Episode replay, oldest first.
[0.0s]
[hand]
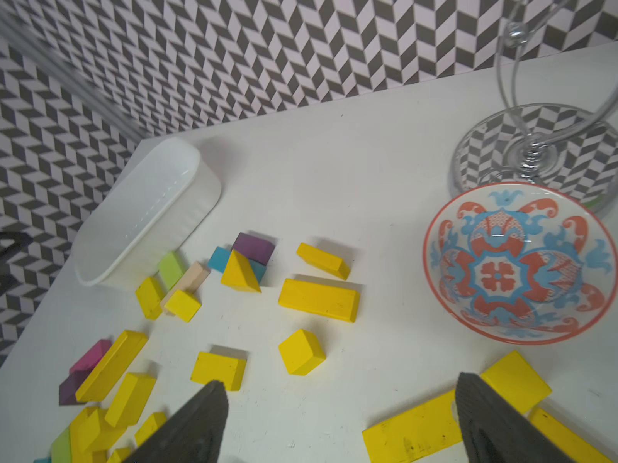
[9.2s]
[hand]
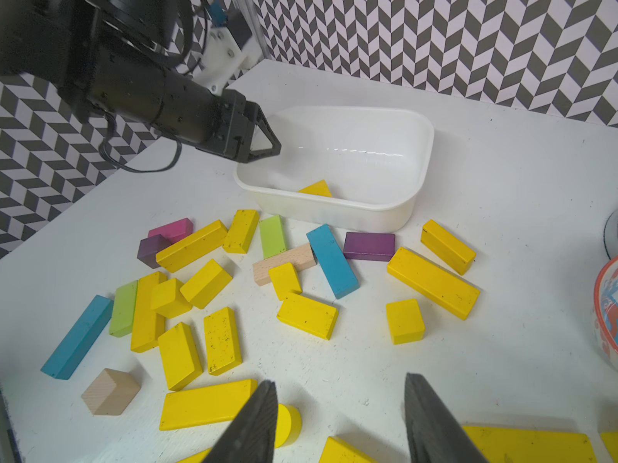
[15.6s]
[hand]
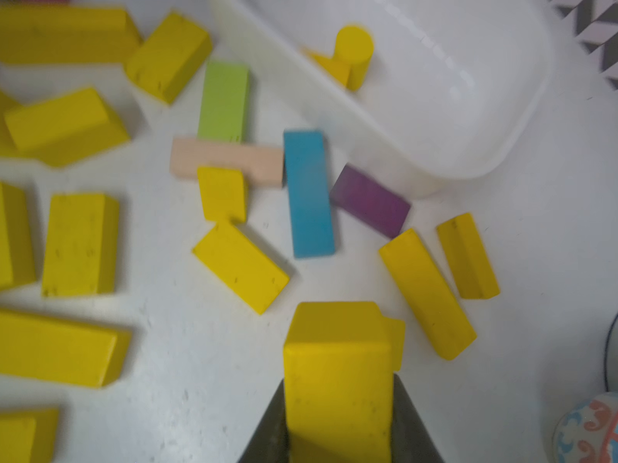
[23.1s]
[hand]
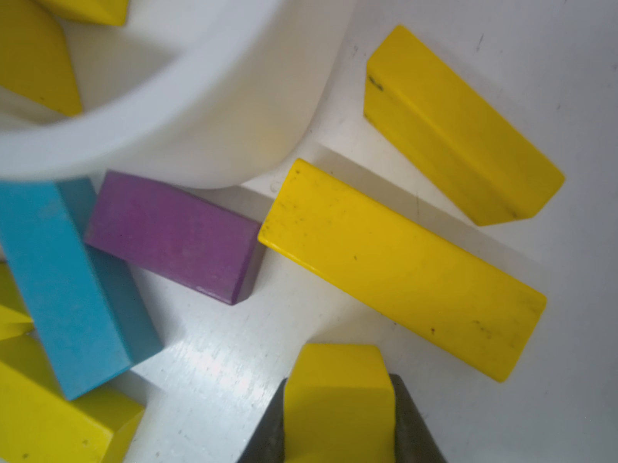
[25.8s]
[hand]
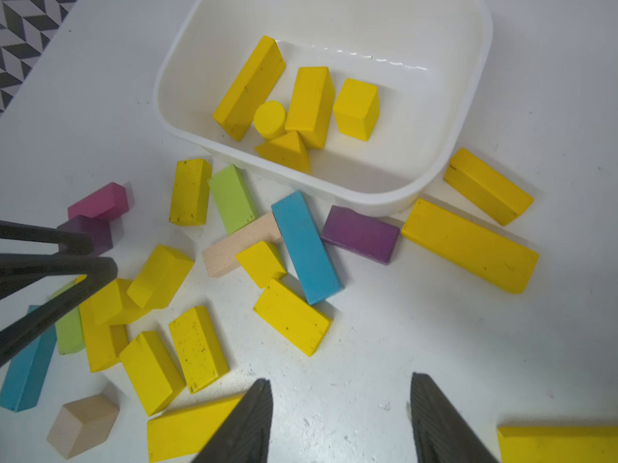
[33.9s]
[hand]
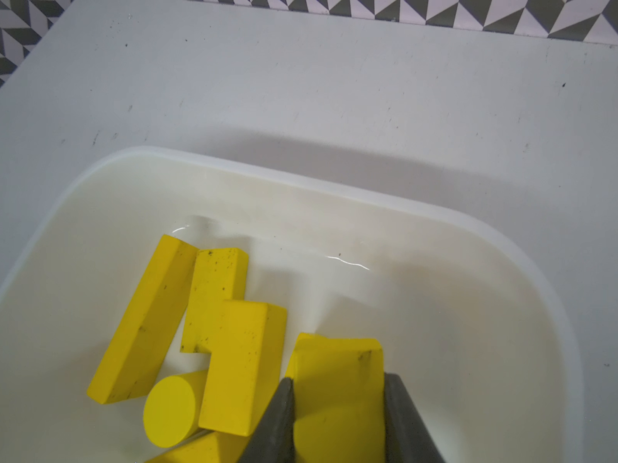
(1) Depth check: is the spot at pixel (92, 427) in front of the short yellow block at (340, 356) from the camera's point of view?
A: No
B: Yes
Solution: A
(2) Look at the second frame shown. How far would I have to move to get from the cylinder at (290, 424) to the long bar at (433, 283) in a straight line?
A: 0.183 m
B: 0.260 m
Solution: A
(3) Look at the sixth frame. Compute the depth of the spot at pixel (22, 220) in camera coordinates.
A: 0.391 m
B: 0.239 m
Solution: B
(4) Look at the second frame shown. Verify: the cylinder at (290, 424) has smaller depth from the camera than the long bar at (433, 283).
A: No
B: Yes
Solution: B
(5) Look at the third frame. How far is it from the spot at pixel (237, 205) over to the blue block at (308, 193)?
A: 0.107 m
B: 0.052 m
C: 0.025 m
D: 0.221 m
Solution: B
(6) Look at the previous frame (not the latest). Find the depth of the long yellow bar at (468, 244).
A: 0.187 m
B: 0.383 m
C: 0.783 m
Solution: A
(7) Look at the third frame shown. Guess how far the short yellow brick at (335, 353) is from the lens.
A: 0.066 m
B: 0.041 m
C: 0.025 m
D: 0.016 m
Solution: A
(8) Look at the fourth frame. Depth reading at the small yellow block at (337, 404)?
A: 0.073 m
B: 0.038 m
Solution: A
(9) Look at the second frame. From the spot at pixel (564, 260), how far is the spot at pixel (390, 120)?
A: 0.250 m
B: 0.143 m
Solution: A
